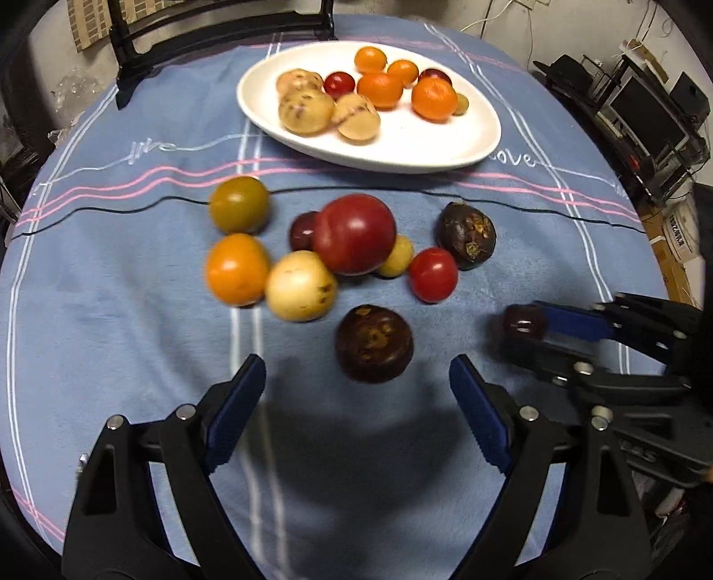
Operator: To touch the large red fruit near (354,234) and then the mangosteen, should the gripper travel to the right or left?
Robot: right
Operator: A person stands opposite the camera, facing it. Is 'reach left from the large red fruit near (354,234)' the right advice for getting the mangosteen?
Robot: yes
